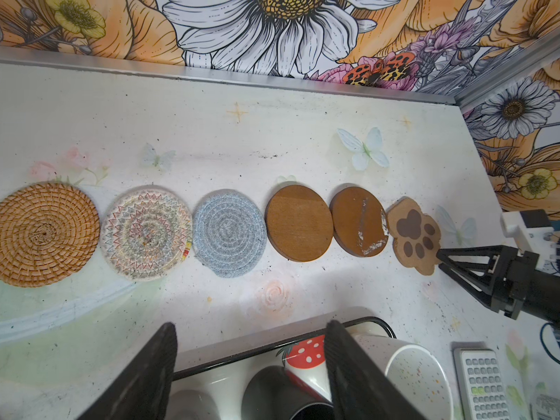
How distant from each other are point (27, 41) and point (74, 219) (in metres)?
0.259

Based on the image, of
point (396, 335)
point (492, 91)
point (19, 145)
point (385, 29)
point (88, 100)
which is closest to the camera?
point (19, 145)

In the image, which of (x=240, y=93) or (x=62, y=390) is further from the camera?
(x=240, y=93)

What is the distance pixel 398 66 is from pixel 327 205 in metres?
0.344

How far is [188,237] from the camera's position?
0.946ft

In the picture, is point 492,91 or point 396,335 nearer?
point 396,335

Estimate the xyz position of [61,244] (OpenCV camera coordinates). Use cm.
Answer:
(-24.2, 3.6, 23.5)

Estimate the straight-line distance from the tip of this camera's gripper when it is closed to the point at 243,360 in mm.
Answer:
225

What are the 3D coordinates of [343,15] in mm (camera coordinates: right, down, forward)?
(96, -282, 371)

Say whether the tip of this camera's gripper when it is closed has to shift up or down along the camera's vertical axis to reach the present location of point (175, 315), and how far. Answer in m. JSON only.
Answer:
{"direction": "down", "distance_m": 0.069}

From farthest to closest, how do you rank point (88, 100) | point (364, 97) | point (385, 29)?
point (364, 97)
point (385, 29)
point (88, 100)

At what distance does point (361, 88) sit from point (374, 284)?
1.273ft

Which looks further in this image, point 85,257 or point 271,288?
point 271,288

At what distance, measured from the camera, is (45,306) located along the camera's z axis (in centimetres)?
22.1

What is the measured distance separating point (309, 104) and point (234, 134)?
167mm

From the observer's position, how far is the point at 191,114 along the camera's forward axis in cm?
34.3

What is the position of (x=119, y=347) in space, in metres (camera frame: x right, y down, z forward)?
(-0.174, 0.139, 0.240)

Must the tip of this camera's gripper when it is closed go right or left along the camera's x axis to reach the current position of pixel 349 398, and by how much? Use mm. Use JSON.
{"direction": "right", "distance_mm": 34}

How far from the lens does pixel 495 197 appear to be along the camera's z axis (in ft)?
1.935

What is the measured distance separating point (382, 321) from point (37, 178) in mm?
478

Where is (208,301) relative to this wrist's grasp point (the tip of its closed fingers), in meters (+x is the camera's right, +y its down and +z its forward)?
(-0.078, 0.058, 0.193)

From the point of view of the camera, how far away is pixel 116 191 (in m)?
0.275

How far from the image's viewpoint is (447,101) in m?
0.660

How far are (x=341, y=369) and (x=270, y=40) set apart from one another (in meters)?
0.430

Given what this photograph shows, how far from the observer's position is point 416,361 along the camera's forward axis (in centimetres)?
29.7

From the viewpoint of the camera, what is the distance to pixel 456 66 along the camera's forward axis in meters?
0.567

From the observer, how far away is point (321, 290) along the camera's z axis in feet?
1.168
